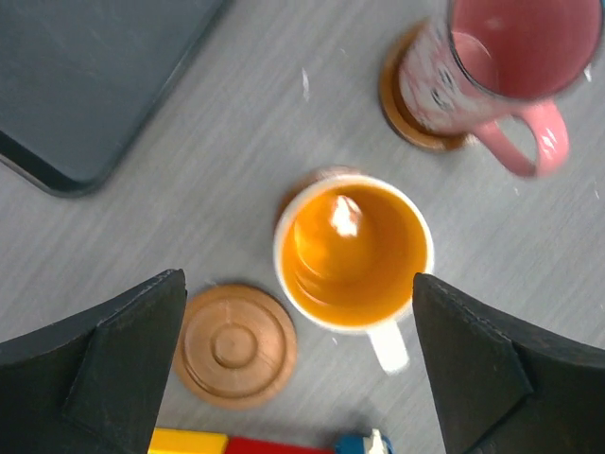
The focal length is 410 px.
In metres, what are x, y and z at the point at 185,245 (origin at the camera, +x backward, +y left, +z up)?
(-0.354, 0.101, -0.016)

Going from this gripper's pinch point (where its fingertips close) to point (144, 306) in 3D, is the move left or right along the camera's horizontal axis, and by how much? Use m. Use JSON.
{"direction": "left", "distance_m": 0.042}

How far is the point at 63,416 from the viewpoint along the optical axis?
7.5 centimetres

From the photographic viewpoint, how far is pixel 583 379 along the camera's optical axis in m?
0.058

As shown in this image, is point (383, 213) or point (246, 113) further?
point (246, 113)

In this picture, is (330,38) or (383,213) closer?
(383,213)

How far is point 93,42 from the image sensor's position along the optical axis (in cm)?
34.3

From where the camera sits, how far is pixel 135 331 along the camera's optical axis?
0.107 metres

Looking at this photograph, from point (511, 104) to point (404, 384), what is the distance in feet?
0.829

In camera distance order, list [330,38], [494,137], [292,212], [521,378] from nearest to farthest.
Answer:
[521,378]
[292,212]
[494,137]
[330,38]

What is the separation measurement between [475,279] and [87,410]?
33.8cm

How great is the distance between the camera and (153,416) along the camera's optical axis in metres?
0.120

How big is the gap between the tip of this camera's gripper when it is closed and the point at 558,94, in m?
0.183

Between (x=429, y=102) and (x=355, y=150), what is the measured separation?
0.081 metres

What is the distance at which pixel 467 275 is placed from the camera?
14.07 inches

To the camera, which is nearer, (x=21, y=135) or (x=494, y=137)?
(x=494, y=137)

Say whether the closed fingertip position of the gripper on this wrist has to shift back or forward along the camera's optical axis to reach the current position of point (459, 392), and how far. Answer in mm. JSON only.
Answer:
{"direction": "back", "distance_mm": 46}

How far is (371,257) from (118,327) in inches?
10.48

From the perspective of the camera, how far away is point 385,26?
0.343 metres

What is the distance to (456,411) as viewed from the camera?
10.5 cm

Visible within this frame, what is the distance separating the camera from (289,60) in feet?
1.129

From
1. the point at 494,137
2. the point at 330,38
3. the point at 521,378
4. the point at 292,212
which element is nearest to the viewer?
the point at 521,378

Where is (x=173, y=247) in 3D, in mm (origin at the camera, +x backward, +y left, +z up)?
(-354, 112, -18)

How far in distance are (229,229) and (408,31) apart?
8.83 inches

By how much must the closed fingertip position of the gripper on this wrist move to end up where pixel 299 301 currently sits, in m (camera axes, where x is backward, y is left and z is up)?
(-0.081, 0.000, -0.023)

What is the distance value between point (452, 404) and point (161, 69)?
0.336 meters

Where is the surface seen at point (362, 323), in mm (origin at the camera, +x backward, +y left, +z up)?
(-231, -34, -55)
